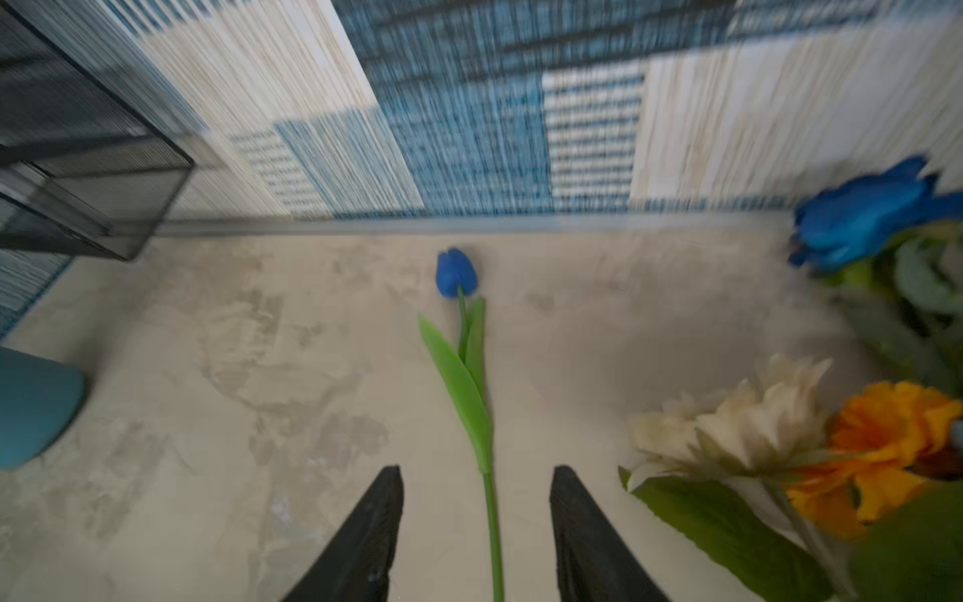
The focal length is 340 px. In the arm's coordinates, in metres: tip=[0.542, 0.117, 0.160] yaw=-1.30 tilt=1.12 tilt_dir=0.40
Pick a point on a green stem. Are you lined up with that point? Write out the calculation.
Green stem: at (491, 521)
Spot straight below the gripper: (532, 527)
Offset right in the picture ≈ -0.024 m
Offset up in the picture ≈ 0.004 m
Picture right, in the arm's axes = (cos(yaw), sin(yaw)) = (cos(-1.30), sin(-1.30)) = (0.267, -0.964)
Picture up, in the arm's axes = (-sin(yaw), cos(yaw)) = (0.964, 0.267)
Move = offset right × picture right + offset up × picture up = -0.024 × (0.267, -0.964) + 0.004 × (0.964, 0.267) = (-0.003, 0.024) m
New position = tip + move = (0.542, 0.117) + (-0.003, 0.024) = (0.539, 0.141) m
Distance to move = √((-0.003)² + 0.024²) = 0.024 m
Lined up (within 0.02 m)? 0.024 ≥ 0.02, so no
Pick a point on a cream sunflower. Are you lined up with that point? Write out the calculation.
Cream sunflower: at (756, 417)
Spot straight below the gripper: (532, 527)
Offset right in the picture ≈ 0.104 m
Offset up in the picture ≈ 0.028 m
Picture right, in the arm's axes = (cos(yaw), sin(yaw)) = (cos(-1.30), sin(-1.30)) = (0.267, -0.964)
Picture up, in the arm's axes = (-sin(yaw), cos(yaw)) = (0.964, 0.267)
Move = offset right × picture right + offset up × picture up = 0.104 × (0.267, -0.964) + 0.028 × (0.964, 0.267) = (0.055, -0.093) m
New position = tip + move = (0.542, 0.117) + (0.055, -0.093) = (0.597, 0.024) m
Distance to move = √(0.055² + (-0.093)²) = 0.108 m
Lined up (within 0.02 m)? 0.108 ≥ 0.02, so no
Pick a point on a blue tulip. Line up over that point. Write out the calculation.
Blue tulip: at (457, 273)
Spot straight below the gripper: (532, 527)
Offset right in the picture ≈ -0.037 m
Offset up in the picture ≈ 0.161 m
Picture right, in the arm's axes = (cos(yaw), sin(yaw)) = (cos(-1.30), sin(-1.30)) = (0.267, -0.964)
Picture up, in the arm's axes = (-sin(yaw), cos(yaw)) = (0.964, 0.267)
Move = offset right × picture right + offset up × picture up = -0.037 × (0.267, -0.964) + 0.161 × (0.964, 0.267) = (0.145, 0.079) m
New position = tip + move = (0.542, 0.117) + (0.145, 0.079) = (0.687, 0.196) m
Distance to move = √(0.145² + 0.079²) = 0.165 m
Lined up to begin with (within 0.02 m)? 0.165 ≥ 0.02, so no
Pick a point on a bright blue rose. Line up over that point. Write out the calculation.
Bright blue rose: at (859, 218)
Spot straight below the gripper: (532, 527)
Offset right in the picture ≈ 0.199 m
Offset up in the picture ≈ 0.122 m
Picture right, in the arm's axes = (cos(yaw), sin(yaw)) = (cos(-1.30), sin(-1.30)) = (0.267, -0.964)
Picture up, in the arm's axes = (-sin(yaw), cos(yaw)) = (0.964, 0.267)
Move = offset right × picture right + offset up × picture up = 0.199 × (0.267, -0.964) + 0.122 × (0.964, 0.267) = (0.171, -0.159) m
New position = tip + move = (0.542, 0.117) + (0.171, -0.159) = (0.713, -0.042) m
Distance to move = √(0.171² + (-0.159)²) = 0.233 m
Lined up to begin with (within 0.02 m)? 0.233 ≥ 0.02, so no
